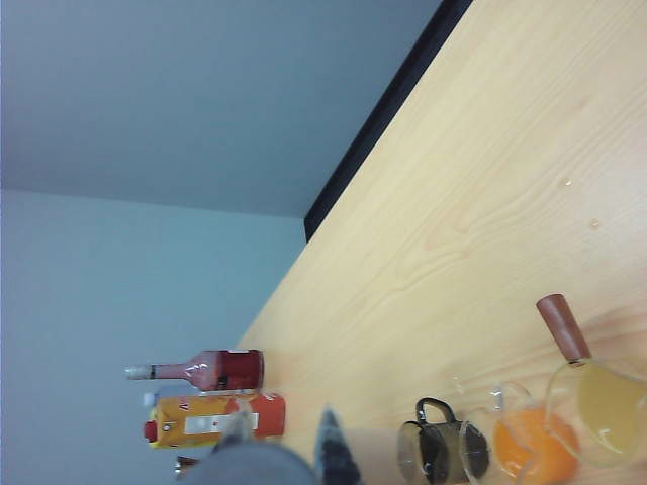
1. Compute the depth difference, the spot at pixel <126, 289> minus the spot at pixel <70, 68>.
0.53 meters
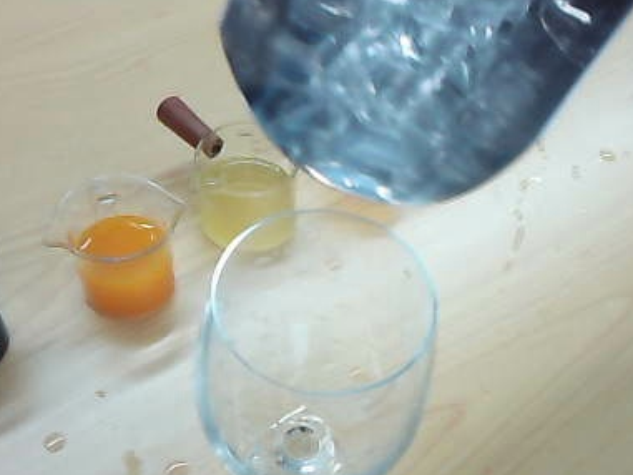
2. Compute the depth difference, the spot at pixel <105, 181> minus the goblet at <316, 369>.
0.07 meters
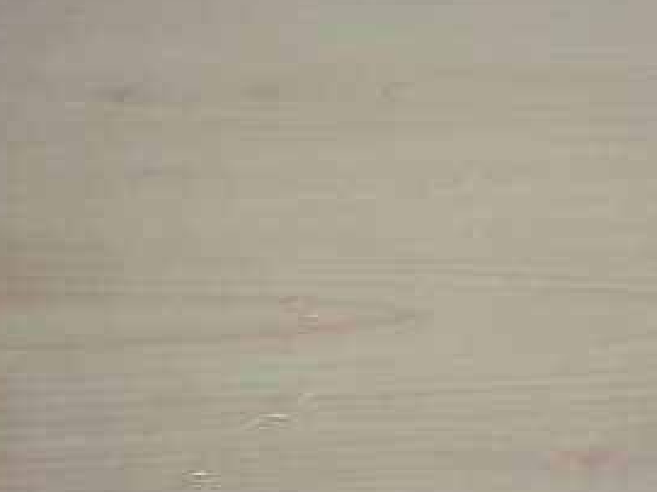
3. Compute the depth difference, the spot at pixel <437, 88> minus the spot at pixel <456, 170>.
0.07 meters
